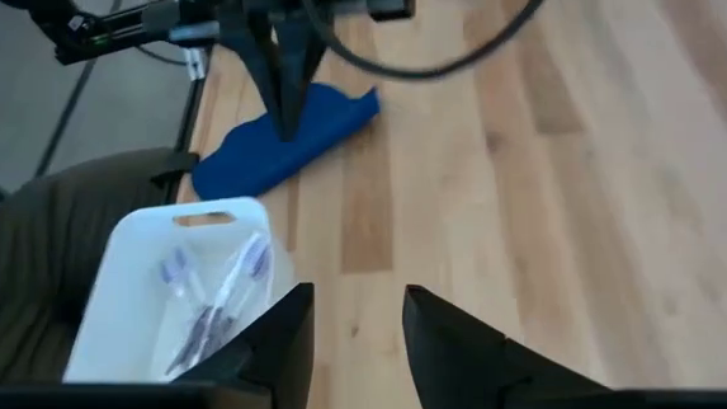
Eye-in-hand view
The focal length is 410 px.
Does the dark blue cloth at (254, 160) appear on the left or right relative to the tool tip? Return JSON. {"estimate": "left"}
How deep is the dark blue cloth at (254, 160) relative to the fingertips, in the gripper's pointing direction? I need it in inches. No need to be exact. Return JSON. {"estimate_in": 13}
